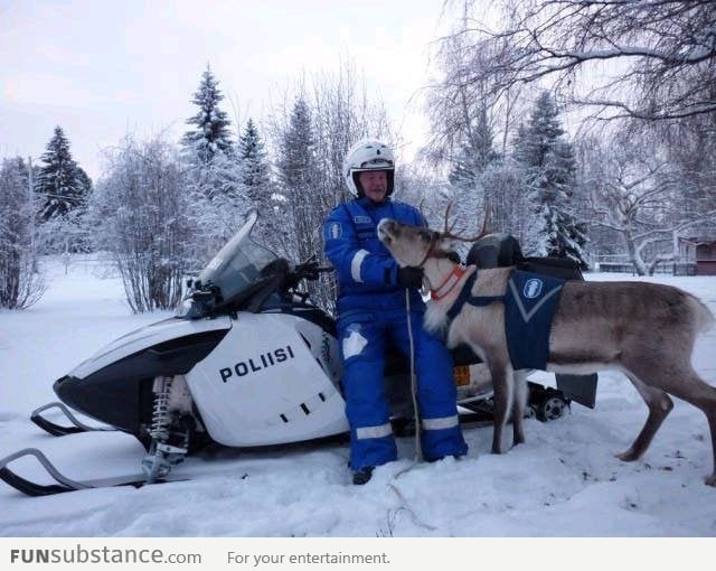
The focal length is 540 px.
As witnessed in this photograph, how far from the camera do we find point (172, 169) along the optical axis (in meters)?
10.6

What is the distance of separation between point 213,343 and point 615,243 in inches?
1381

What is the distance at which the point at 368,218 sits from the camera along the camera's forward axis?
3.39 meters

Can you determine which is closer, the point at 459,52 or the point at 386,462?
the point at 386,462

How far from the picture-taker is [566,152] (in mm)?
7699

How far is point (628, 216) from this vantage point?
87.5 feet

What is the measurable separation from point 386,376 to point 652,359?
1391 millimetres

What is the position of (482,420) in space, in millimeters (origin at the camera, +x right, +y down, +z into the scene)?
(831, 899, 3607)

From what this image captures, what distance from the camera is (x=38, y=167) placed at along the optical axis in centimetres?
571

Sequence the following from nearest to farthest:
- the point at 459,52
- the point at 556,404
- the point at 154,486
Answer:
the point at 154,486, the point at 556,404, the point at 459,52

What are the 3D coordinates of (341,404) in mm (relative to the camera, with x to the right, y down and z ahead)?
(-88, 647, 2938)

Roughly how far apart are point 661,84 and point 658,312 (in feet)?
13.0

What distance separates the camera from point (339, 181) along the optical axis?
6320 mm

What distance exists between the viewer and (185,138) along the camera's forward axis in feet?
36.1

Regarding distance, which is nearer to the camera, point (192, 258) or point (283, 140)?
point (283, 140)

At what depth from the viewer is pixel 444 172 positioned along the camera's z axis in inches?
348

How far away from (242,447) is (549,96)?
17.8 ft

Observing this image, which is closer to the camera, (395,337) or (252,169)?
(395,337)

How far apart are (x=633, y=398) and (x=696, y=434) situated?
3.33 feet

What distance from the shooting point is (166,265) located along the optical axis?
10.1 m

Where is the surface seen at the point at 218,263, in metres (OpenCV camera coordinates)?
(-0.75, -0.12, 2.91)

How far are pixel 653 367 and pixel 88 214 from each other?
25.9 ft

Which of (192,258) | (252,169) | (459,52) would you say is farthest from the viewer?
(192,258)
